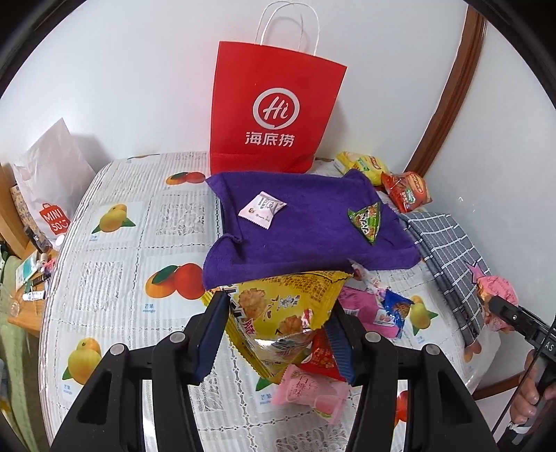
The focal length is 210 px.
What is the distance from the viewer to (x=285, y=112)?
0.34m

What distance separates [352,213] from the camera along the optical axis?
0.39m

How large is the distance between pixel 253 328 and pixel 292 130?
37.8cm

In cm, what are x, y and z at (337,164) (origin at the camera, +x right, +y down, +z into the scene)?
(17.1, -21.0, 54.0)

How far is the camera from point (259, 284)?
0.381 feet

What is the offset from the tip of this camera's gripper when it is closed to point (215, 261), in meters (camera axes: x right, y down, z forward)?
(-0.070, -0.011, 0.116)

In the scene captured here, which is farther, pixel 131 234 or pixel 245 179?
pixel 245 179

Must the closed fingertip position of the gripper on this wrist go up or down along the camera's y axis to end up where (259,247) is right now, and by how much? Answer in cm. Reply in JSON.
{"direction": "up", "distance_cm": 2.7}

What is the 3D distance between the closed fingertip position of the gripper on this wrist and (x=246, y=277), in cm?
12.8

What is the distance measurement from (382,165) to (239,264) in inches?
20.55

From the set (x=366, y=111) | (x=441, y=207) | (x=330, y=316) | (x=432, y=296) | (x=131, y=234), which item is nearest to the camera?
(x=330, y=316)

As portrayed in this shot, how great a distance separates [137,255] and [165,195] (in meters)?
0.14

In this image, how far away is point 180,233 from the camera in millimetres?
306

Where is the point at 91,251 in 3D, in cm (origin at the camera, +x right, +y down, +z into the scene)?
(-28.8, 1.5, 24.5)

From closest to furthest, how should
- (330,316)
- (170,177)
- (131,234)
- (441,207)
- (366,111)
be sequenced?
(330,316)
(131,234)
(170,177)
(366,111)
(441,207)

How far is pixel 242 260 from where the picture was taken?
0.29 metres

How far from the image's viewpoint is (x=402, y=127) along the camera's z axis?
53.0cm

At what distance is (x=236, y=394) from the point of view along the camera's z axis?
181 mm

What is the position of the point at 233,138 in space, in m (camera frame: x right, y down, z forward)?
(-0.077, -0.194, 0.366)

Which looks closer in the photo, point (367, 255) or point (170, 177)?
point (367, 255)

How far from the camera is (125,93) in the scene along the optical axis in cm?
29.6

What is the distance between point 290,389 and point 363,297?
0.12 m

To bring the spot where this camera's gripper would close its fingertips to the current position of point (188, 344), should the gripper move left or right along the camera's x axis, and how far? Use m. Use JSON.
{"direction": "left", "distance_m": 0.033}

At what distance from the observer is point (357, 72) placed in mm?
380

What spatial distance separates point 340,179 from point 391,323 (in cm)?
32.9

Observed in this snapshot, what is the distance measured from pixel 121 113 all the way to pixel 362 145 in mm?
667
